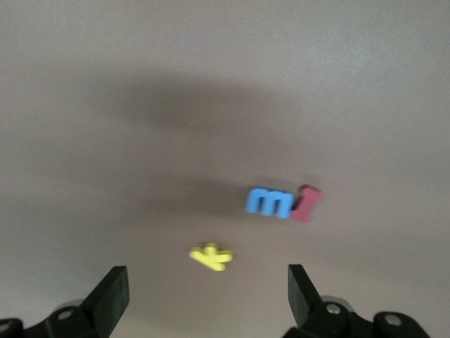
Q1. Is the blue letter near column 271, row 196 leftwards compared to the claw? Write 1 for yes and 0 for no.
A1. 0

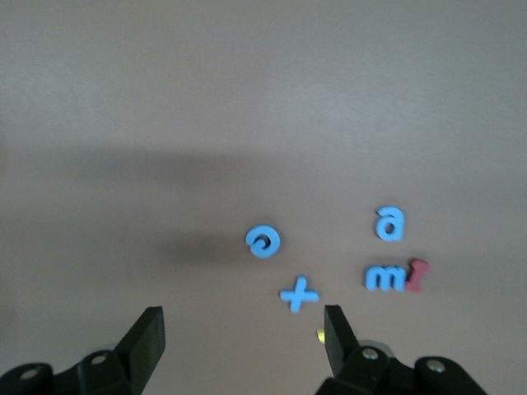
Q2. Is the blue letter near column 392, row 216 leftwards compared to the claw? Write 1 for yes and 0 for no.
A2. 0

